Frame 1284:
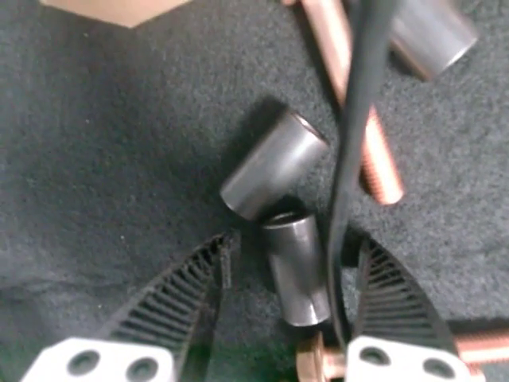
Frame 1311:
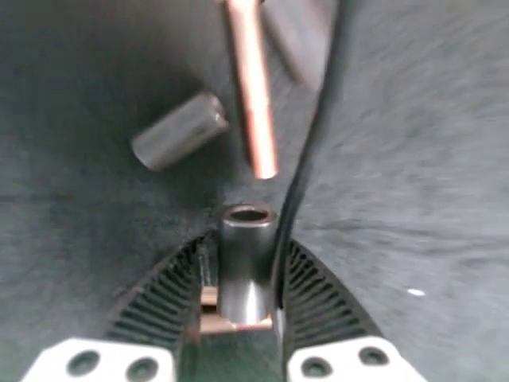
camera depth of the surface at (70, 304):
204mm
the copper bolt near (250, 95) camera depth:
155mm
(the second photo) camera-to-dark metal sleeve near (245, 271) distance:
114mm
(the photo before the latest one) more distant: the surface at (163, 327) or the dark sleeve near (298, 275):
The dark sleeve near (298, 275)
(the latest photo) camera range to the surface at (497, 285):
168mm
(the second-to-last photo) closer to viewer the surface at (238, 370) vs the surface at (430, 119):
The surface at (430, 119)
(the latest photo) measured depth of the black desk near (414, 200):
162mm
